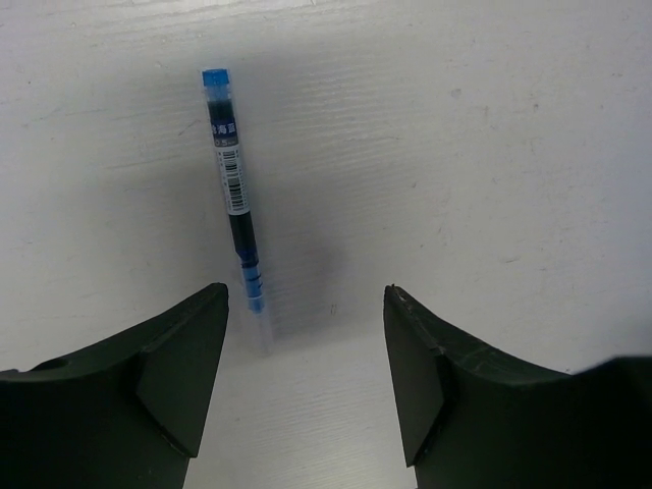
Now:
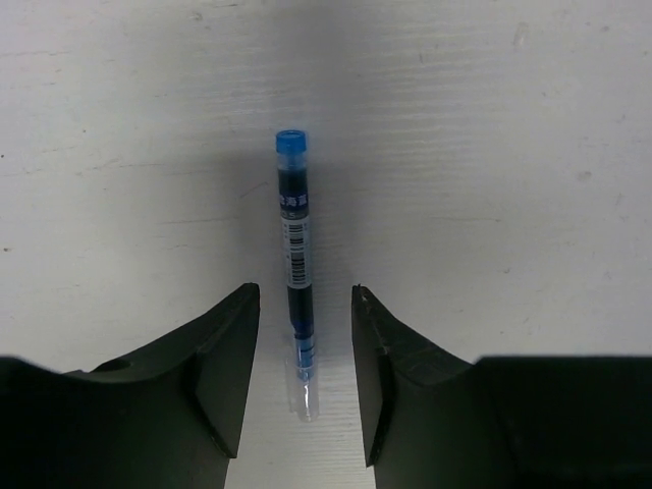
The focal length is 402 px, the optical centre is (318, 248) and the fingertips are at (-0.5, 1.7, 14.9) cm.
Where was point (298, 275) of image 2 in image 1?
[236, 201]
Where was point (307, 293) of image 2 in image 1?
[246, 219]
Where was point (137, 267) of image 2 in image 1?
[87, 216]
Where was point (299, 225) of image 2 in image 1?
[231, 152]
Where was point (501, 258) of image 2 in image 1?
[408, 172]
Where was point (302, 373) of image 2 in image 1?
[251, 303]
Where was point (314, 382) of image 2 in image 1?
[266, 314]
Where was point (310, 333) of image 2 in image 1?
[255, 261]
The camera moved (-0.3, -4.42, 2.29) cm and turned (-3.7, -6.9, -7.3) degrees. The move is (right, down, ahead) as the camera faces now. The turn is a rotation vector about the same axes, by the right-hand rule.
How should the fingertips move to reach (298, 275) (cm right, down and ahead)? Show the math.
Match in image 1: (236, 201)
Lens distortion: small
Corrected for the turn = (236, 201) rotated by (3.7, 6.9, 7.3) degrees = (293, 169)
Shift in y = 169 − 275 = -106 px
Pixels from centre = 169 − 248 = -79 px
Depth = (focal length × move down − pixels from centre × move ahead) / shift = (402 × (-4.42) − (-79) × 2.29) / (-106) = (-1776.84 − (-180.91)) / (-106) = -1595.93 / (-106) = 15.1 cm
Right of the camera = (x − centre x) × depth / focal length = (298 − 318) × 15.1 / 402 = -0.8 cm
Down from the camera = (y − centre y) × depth / focal length = (275 − 248) × 15.1 / 402 = 1.0 cm
Offset = (right, down, depth) − fingertips = (-0.8, 1.0, 15.1) − (-0.5, 1.7, 14.9) = (-0.3, -0.7, 0.2) cm
If I closed now, would that point be between the fingertips? maybe
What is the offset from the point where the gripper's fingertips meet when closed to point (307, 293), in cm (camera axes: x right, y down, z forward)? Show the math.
Match in image 1: (246, 219)
Lens distortion: small
Corrected for the turn = (246, 219) rotated by (3.7, 6.9, 7.3) degrees = (301, 188)
Shift in y = 188 − 293 = -105 px
Pixels from centre = 188 − 248 = -60 px
Depth = (focal length × move down − pixels from centre × move ahead) / shift = (402 × (-4.42) − (-60) × 2.29) / (-105) = (-1776.84 − (-137.4)) / (-105) = -1639.44 / (-105) = 15.6 cm
Right of the camera = (x − centre x) × depth / focal length = (307 − 318) × 15.6 / 402 = -0.4 cm
Down from the camera = (y − centre y) × depth / focal length = (293 − 248) × 15.6 / 402 = 1.7 cm
Offset = (right, down, depth) − fingertips = (-0.4, 1.7, 15.6) − (-0.5, 1.7, 14.9) = (0.1, 0.0, 0.7) cm
If I closed now, would that point be between the fingertips? yes
